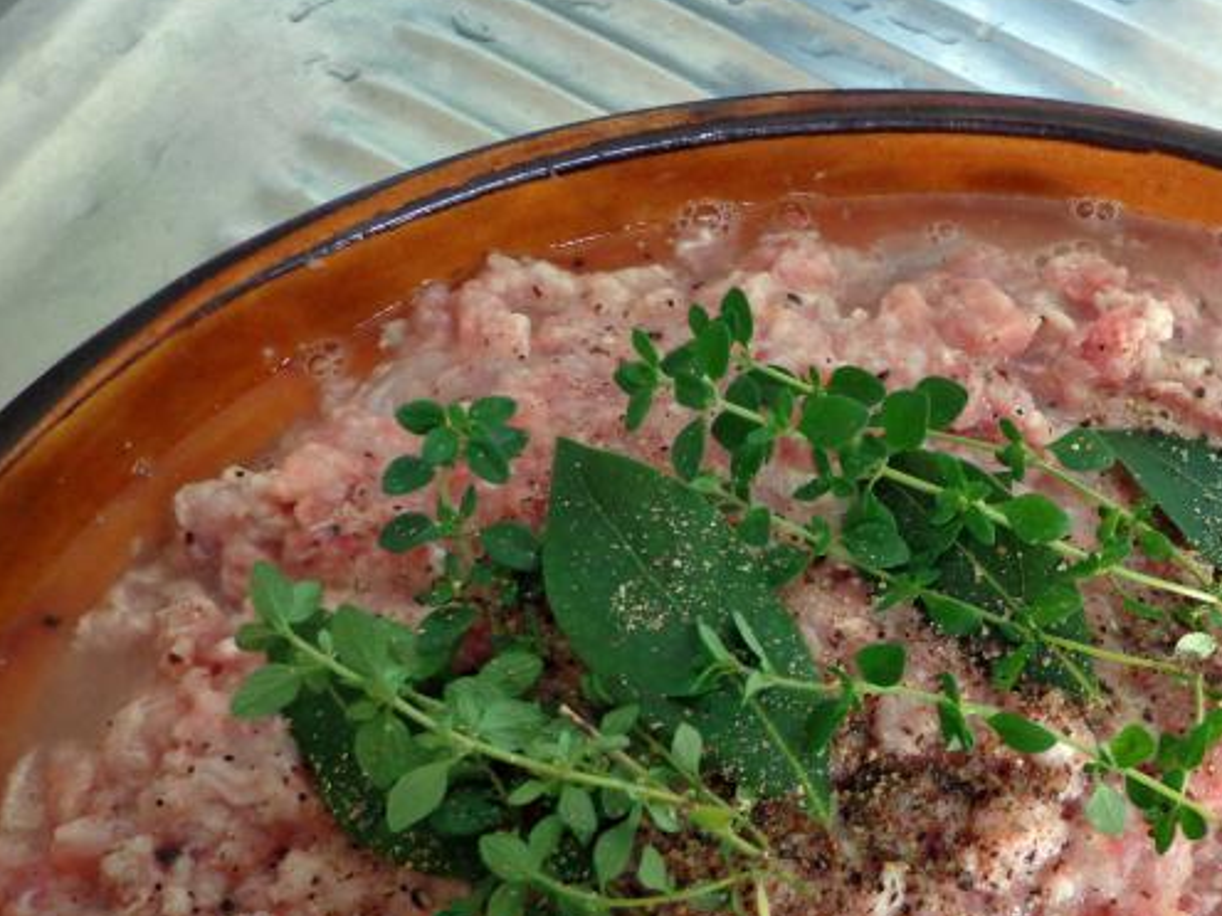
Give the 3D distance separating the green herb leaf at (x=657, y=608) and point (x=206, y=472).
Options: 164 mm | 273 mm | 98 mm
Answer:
98 mm
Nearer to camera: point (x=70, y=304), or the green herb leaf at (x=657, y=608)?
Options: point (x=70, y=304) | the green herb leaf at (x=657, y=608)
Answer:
the green herb leaf at (x=657, y=608)
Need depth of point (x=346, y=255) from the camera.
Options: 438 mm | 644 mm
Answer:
438 mm
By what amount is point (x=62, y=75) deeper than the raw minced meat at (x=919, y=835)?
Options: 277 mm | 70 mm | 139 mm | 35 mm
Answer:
139 mm
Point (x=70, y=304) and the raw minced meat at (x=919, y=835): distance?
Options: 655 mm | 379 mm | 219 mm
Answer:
219 mm
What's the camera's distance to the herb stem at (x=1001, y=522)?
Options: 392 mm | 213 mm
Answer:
392 mm
